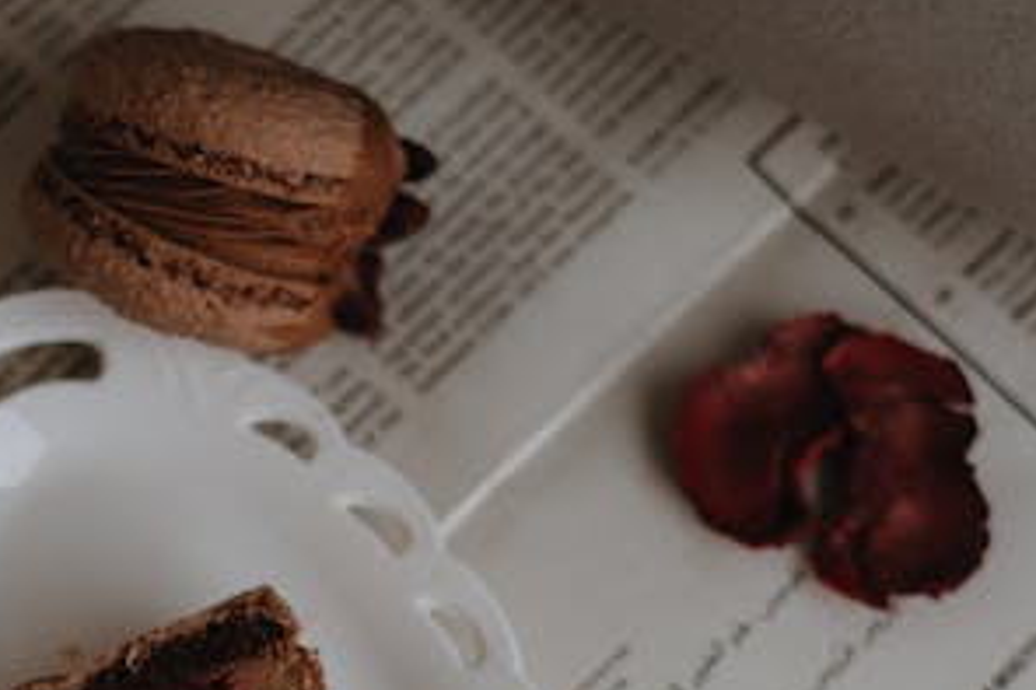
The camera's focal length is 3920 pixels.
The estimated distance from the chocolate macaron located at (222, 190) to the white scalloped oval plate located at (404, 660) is 7.9 centimeters.
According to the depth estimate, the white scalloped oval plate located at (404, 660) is 62.7 centimeters from the camera.
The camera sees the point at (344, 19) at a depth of 66.0 centimeters.
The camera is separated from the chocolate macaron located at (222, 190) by 61.0 centimeters.
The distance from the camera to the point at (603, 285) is 65.6 centimeters.
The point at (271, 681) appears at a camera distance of 60.0 centimeters.
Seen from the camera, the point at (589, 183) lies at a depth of 65.8 centimeters.
